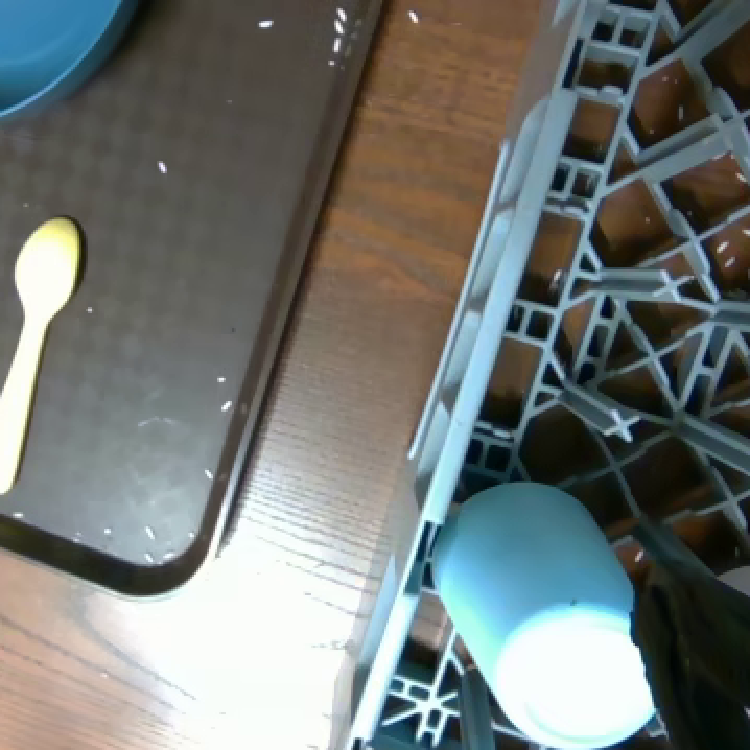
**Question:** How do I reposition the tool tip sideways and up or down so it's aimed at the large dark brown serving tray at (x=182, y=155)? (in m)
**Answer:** left by 0.061 m and up by 0.028 m

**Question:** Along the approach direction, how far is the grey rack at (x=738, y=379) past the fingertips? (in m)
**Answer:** 0.206 m

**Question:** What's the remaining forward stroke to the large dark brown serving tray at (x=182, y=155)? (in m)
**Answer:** 0.290 m

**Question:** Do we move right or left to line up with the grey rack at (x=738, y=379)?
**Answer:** right

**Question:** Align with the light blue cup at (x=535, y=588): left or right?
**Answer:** right

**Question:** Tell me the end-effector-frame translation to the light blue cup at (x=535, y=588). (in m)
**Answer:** right by 0.080 m, down by 0.091 m and forward by 0.108 m

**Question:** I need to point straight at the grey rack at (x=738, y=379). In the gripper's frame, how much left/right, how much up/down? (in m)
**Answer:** right by 0.198 m and down by 0.058 m

